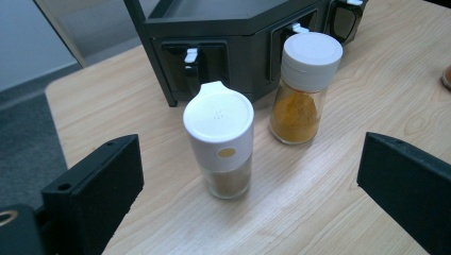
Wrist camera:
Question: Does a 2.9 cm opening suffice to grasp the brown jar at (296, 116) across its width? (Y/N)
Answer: N

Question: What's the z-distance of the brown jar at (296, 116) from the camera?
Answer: Looks like 33.4 cm.

